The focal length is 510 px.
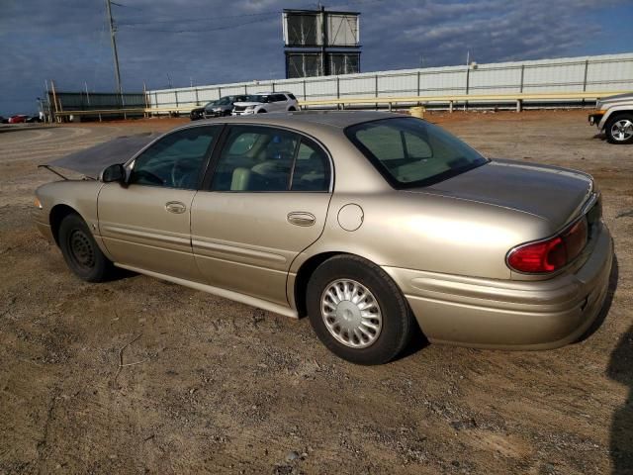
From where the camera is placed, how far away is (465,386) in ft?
9.46

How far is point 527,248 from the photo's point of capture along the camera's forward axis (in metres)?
2.46

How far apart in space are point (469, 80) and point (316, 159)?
105 feet

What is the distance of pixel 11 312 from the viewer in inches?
166

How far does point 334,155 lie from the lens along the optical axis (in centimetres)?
310

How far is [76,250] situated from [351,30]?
5058cm

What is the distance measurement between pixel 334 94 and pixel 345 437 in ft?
124

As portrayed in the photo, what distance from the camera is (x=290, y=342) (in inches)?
137

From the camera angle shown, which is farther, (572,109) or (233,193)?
(572,109)

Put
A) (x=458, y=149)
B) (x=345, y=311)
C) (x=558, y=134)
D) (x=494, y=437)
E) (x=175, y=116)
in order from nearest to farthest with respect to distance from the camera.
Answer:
(x=494, y=437), (x=345, y=311), (x=458, y=149), (x=558, y=134), (x=175, y=116)

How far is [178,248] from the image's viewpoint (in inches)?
150

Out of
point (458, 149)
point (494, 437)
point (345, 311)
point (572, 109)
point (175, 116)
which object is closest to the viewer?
point (494, 437)

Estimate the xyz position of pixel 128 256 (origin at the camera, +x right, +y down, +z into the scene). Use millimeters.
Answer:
(-1593, 163, 4273)

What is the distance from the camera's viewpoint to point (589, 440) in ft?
7.80

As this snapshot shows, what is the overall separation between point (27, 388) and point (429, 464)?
240 cm

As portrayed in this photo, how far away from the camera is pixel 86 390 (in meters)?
3.02

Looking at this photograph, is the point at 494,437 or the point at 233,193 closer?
the point at 494,437

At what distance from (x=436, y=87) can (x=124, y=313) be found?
107 ft

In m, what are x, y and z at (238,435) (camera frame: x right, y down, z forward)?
(-0.39, 1.01, 2.56)

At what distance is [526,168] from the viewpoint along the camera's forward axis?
138 inches

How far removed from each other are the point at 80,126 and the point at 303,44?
71.3 ft

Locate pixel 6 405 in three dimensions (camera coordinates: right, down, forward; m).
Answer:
(-1.78, 0.96, 2.91)
